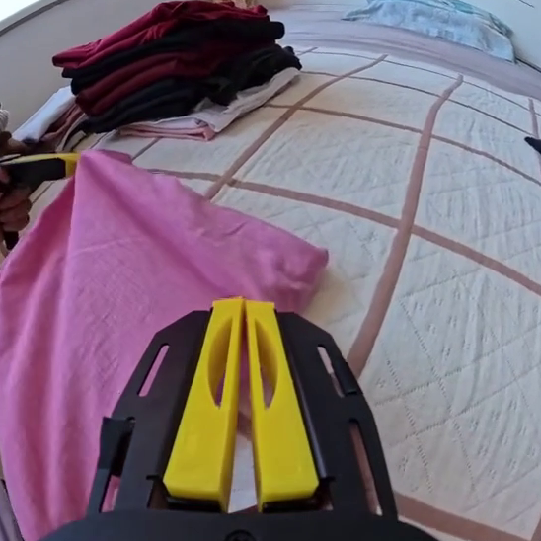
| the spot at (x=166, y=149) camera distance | 0.377 meters |
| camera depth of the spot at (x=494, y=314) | 0.173 meters |
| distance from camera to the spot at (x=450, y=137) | 0.323 meters |
